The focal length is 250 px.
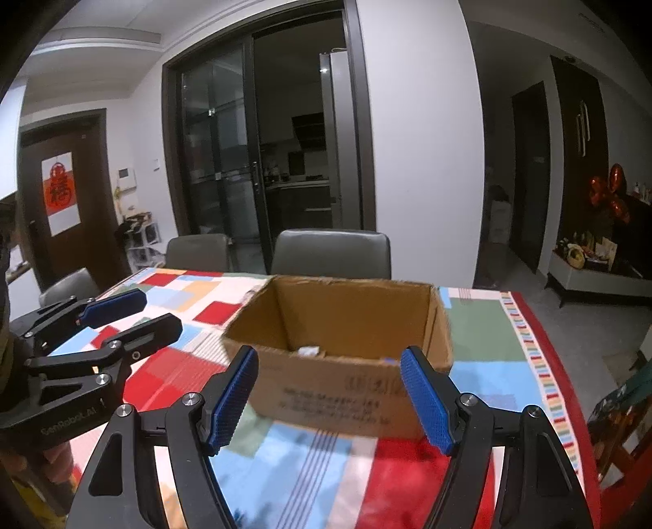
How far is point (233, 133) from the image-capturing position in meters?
1.396

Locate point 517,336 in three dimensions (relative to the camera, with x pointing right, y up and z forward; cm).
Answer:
(37.4, -11.2, 39.1)

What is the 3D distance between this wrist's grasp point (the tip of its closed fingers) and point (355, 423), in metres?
0.181

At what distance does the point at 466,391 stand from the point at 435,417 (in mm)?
314

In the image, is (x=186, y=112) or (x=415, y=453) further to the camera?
(x=186, y=112)

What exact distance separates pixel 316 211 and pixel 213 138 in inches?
80.22

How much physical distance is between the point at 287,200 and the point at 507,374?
348.0 cm

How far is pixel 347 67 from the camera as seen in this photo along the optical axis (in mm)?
1075

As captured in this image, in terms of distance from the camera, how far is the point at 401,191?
3.970ft

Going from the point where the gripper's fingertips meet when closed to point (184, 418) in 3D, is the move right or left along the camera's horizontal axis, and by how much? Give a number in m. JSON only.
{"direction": "left", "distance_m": 0.048}

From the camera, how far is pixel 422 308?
0.323 meters

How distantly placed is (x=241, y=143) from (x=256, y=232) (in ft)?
2.125

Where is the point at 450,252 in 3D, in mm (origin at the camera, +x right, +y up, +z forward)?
(667, 156, 1280)

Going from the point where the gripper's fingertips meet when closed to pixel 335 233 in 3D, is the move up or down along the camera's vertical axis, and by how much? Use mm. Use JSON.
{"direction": "up", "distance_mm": 176}

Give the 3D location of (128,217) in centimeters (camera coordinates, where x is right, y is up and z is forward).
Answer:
(-174.0, 54.3, 161.3)

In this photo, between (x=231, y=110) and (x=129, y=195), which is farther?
(x=129, y=195)

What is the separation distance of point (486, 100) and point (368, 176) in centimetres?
290.9

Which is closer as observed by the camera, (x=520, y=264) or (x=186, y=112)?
(x=186, y=112)

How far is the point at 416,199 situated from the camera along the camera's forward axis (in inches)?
47.63

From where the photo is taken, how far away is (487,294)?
1.779 ft

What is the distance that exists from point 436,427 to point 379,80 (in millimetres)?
1401

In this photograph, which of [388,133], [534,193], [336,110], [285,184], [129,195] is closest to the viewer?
[388,133]

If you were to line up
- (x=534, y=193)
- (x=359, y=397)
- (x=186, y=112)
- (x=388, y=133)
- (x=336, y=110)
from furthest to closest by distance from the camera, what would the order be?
(x=534, y=193) → (x=186, y=112) → (x=336, y=110) → (x=388, y=133) → (x=359, y=397)

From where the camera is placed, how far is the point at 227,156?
1485mm

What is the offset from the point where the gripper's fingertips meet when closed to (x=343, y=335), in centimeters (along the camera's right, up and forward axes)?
(1.9, -4.7, 24.8)

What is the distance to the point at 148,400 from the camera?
12.39 inches

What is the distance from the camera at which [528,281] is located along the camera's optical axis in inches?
75.76
